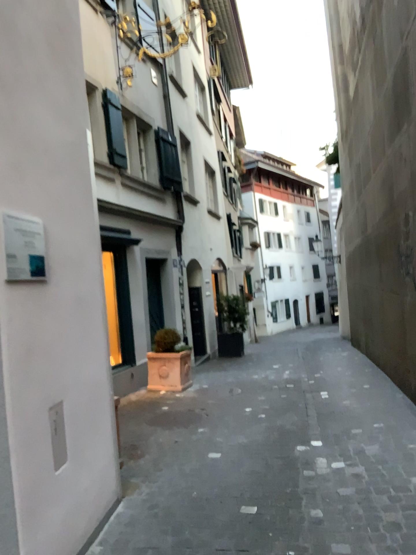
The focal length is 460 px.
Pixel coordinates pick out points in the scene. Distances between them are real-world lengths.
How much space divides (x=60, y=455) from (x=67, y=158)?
1635 millimetres

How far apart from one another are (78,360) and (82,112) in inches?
61.9

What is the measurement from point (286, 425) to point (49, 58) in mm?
3710

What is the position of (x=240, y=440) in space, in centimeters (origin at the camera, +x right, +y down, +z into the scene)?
(30, 150, 414)

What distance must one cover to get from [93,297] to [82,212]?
542 millimetres

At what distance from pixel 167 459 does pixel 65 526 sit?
1553 millimetres

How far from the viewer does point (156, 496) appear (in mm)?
3086

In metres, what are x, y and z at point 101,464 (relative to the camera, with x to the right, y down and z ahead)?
(-0.64, 1.18, 2.84)

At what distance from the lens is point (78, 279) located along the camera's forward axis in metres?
2.74

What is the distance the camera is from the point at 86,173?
304cm

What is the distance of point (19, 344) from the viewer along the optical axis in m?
2.01

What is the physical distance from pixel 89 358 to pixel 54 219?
86 centimetres

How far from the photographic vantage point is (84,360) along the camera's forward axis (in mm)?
2703

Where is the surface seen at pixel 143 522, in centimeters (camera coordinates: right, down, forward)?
(-38, 148, 274)

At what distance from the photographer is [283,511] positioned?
2.78 m

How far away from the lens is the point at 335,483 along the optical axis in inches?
124

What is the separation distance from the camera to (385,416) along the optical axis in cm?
467

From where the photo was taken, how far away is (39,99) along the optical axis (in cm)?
240
